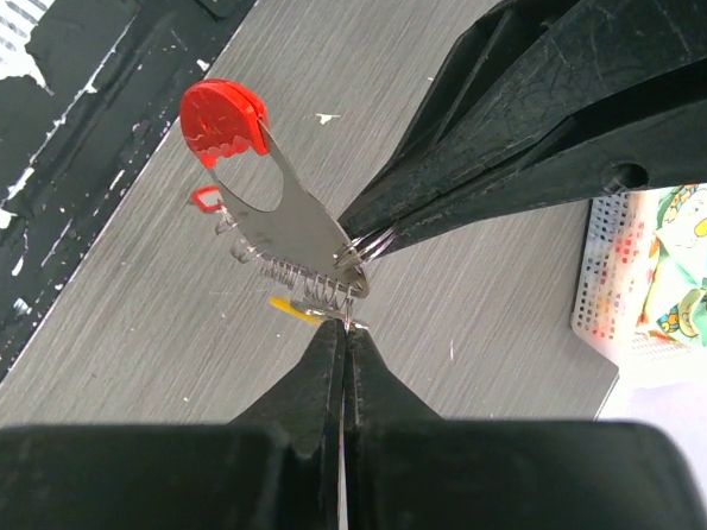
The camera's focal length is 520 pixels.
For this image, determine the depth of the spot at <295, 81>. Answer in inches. 16.9 inches
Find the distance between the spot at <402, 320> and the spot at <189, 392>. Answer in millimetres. 222 millimetres
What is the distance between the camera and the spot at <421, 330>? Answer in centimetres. 55.5 centimetres
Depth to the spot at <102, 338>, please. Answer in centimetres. 39.2 centimetres
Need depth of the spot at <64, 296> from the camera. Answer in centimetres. 37.3 centimetres
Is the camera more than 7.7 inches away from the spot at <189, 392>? yes
